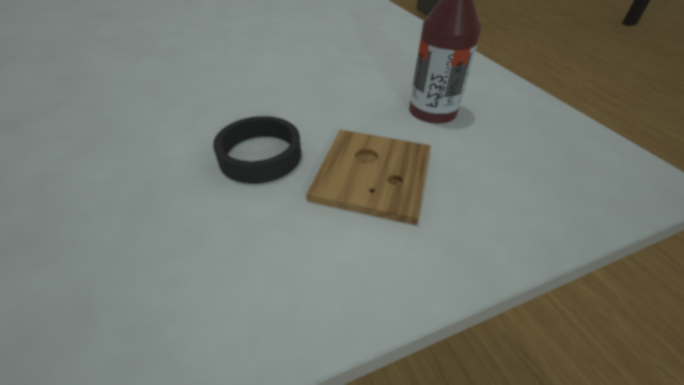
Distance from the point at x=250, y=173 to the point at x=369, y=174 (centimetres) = 12.0
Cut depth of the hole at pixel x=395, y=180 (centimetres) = 0.6
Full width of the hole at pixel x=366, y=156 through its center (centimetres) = 2.6
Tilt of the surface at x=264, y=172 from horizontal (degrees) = 90
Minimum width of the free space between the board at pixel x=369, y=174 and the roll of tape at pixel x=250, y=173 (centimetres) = 2.9
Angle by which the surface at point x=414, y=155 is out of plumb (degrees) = 90
